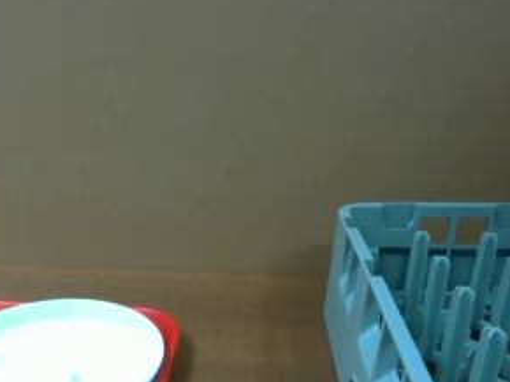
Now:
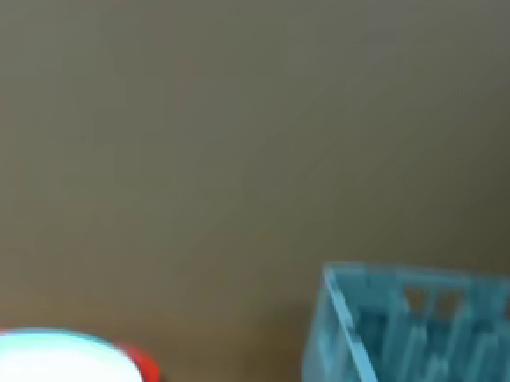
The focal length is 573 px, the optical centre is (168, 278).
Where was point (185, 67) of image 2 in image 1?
[177, 10]
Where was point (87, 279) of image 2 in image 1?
[98, 240]
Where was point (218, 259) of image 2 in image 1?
[230, 208]
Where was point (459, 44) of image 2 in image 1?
out of view
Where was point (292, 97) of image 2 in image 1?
[292, 30]
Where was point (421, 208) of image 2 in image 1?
[436, 135]
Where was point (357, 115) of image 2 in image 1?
[362, 42]
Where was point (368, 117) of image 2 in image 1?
[374, 42]
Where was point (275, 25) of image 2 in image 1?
out of view
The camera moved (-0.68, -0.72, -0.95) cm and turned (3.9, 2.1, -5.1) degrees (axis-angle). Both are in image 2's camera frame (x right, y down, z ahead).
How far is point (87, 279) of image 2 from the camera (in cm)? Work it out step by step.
In image 1: (98, 240)
Lens distortion: small
Without the rotation = (98, 240) rotated by (-3.9, -2.1, 5.1) degrees = (79, 272)
Parallax in x = 79 - 87 = -8 px, too small to triangulate
Depth ≈ 66.4 cm
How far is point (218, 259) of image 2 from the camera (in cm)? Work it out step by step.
In image 1: (230, 208)
Lens distortion: small
Without the rotation = (230, 208) rotated by (-3.9, -2.1, 5.1) degrees = (213, 252)
Parallax in y = 252 - 259 = -7 px, too small to triangulate
Depth ≈ 62.9 cm
